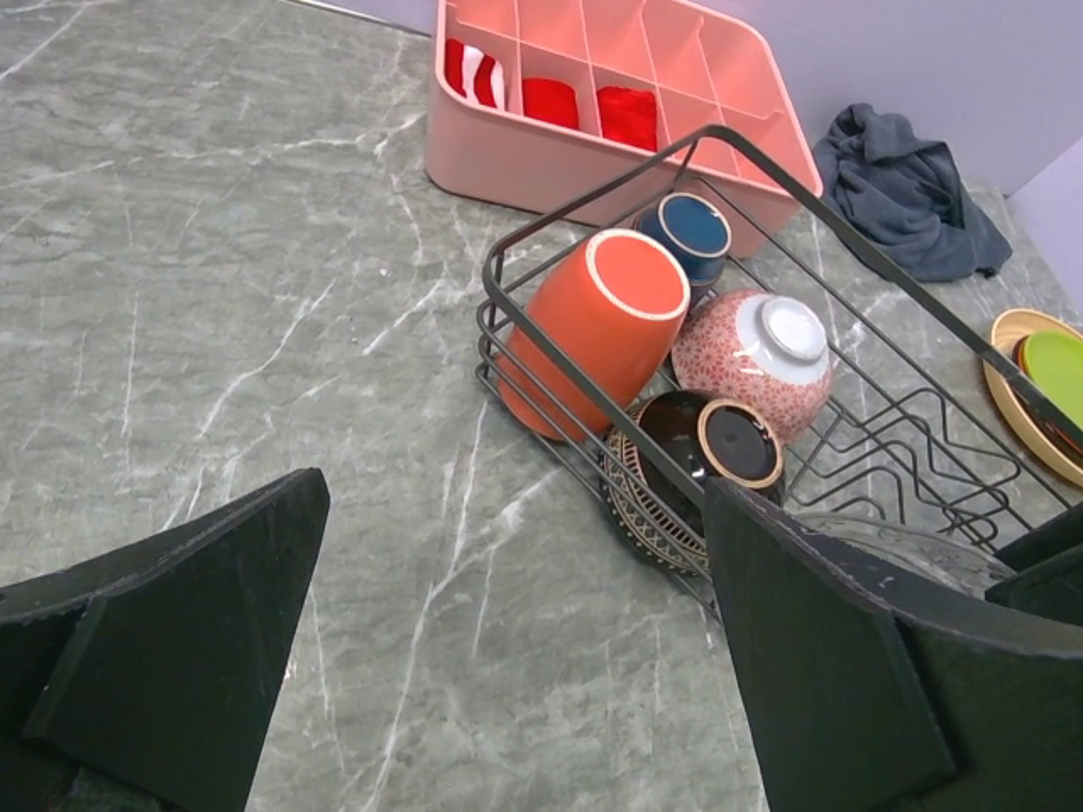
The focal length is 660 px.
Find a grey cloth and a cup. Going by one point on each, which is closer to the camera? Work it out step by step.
Grey cloth: at (892, 181), depth ≈ 65.2 cm
Cup: at (686, 224), depth ≈ 39.6 cm
Depths: 39.6 < 65.2
Closer: cup
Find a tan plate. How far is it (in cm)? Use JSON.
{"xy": [1012, 325], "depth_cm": 63.6}
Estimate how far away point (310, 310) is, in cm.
40.1
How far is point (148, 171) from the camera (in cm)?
41.0
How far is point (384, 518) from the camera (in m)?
0.353
